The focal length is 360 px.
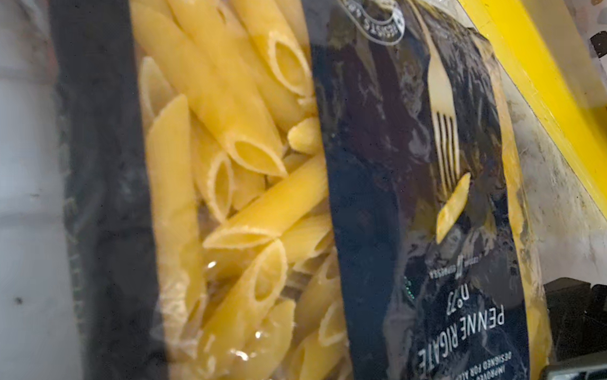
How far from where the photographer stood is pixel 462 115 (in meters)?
0.132

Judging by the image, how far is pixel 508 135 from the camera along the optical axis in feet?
0.552

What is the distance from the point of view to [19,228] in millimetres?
90

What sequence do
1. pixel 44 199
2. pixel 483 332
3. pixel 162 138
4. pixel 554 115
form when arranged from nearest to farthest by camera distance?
pixel 162 138, pixel 44 199, pixel 483 332, pixel 554 115

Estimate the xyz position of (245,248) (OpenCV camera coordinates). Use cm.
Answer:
(-1.2, 1.2, 7.4)

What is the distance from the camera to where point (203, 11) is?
0.083 meters

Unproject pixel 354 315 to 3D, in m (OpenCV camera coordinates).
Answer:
(0.012, 0.028, 0.082)

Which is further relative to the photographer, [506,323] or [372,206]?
[506,323]

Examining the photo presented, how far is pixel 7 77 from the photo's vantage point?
0.097 metres

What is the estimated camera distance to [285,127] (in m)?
0.084

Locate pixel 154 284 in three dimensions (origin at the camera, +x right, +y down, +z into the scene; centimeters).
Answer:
(-2.9, 1.8, 6.8)

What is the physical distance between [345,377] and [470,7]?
306 millimetres

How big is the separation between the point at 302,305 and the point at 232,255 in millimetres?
19

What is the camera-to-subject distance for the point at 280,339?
7.3 centimetres

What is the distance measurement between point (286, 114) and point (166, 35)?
2.9 cm

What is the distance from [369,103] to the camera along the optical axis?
0.098m

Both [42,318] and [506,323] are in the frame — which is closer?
[42,318]

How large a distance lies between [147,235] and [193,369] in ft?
0.086

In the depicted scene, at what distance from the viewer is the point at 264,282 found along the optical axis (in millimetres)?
74

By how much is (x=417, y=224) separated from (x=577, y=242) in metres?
0.396

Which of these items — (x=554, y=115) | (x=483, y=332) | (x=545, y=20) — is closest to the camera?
(x=483, y=332)

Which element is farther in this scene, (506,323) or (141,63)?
(506,323)

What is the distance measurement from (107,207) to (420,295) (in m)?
0.081
